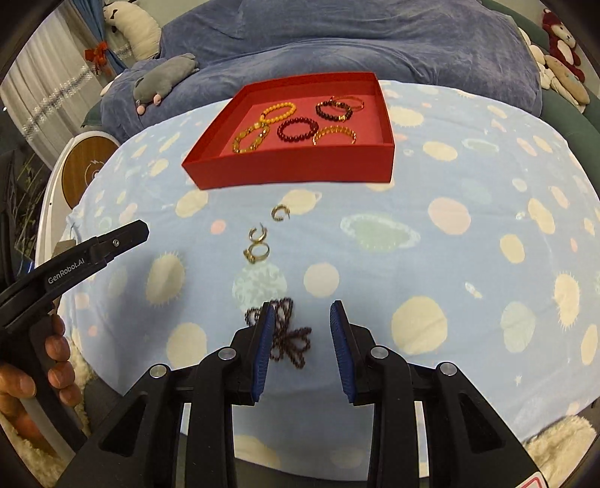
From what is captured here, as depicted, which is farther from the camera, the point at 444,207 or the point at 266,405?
the point at 444,207

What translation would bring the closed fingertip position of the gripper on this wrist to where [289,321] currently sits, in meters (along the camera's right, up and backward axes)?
(-0.010, -0.018, -0.050)

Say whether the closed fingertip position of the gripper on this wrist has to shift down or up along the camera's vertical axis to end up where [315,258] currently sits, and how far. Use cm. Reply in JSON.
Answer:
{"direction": "up", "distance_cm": 3.2}

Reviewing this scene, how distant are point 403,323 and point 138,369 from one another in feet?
0.855

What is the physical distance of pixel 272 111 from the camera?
35.5cm

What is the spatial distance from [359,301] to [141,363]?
22.6 centimetres

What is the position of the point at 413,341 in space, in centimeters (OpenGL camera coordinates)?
(8.4, -6.6, -15.0)

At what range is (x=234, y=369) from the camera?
2.85 inches

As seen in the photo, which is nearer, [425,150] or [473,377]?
[473,377]

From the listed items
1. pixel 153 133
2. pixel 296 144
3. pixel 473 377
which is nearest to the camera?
pixel 473 377

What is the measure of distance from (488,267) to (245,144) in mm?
343

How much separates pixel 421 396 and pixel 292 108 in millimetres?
404

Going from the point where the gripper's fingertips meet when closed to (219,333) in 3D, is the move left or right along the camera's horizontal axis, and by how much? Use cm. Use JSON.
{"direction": "left", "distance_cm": 7.2}

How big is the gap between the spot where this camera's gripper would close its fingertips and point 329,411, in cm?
8.0

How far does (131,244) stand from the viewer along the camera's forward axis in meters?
0.144

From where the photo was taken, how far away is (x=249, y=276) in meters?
0.207

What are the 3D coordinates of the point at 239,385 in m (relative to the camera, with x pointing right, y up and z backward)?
(-0.020, -0.044, -0.067)

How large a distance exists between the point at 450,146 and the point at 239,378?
0.333 meters

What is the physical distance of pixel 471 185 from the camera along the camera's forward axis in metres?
0.204

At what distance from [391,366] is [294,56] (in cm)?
102.5

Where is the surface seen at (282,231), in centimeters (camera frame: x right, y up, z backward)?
(-1.7, 2.0, -22.3)

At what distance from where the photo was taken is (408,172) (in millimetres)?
228

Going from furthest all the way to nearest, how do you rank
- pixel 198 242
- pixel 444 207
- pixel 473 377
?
1. pixel 198 242
2. pixel 444 207
3. pixel 473 377

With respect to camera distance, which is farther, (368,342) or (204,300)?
(204,300)

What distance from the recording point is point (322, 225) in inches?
8.53

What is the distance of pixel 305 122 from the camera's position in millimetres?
313

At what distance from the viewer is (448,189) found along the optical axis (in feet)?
0.680
